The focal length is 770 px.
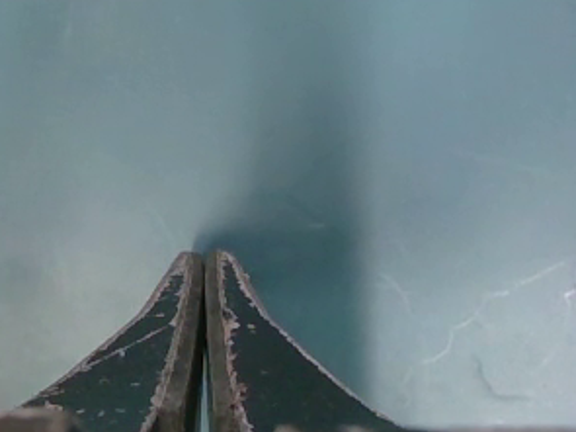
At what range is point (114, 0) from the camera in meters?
0.15

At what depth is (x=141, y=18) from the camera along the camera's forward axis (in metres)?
0.15

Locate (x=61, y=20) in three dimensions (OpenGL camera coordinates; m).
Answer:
(-0.046, 0.039, -0.149)

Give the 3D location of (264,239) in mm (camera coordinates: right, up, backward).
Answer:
(-5, -4, -152)

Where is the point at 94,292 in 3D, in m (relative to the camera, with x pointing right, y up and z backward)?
(-0.040, -0.016, -0.155)

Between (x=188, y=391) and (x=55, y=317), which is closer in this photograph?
(x=188, y=391)

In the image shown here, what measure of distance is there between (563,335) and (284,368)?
80 millimetres

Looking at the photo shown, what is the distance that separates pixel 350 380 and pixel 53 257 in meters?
0.07

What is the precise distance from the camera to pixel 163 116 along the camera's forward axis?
15.1 centimetres

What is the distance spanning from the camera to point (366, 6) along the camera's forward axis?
146mm

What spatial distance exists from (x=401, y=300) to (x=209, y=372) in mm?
69

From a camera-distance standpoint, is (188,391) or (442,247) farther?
(442,247)

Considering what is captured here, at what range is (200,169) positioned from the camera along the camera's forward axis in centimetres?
15.1

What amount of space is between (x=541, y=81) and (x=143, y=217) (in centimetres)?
8.1

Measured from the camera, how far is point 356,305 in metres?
0.15

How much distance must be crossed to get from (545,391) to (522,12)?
7.2 cm

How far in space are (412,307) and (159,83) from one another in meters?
0.07

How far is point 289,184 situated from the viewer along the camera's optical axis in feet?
0.49

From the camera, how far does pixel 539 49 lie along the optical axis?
0.14m

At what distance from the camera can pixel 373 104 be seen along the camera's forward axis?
14.8 centimetres

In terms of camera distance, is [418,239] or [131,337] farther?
[418,239]
